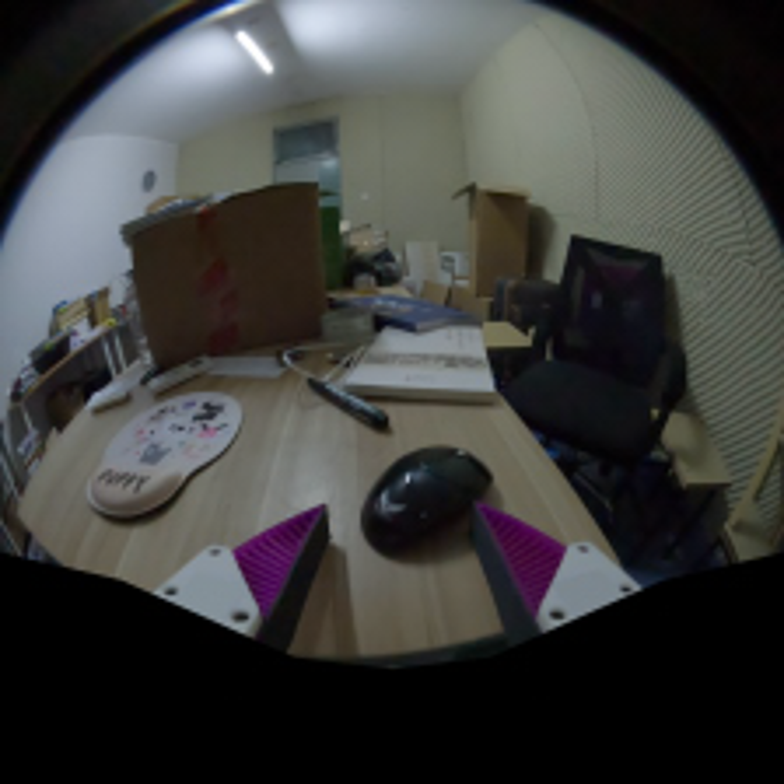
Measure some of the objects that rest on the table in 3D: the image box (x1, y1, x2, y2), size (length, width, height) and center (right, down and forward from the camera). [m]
black computer mouse: [360, 448, 494, 553]; [0.096, 0.049, 0.036]; [0.024, 0.073, 0.204] m

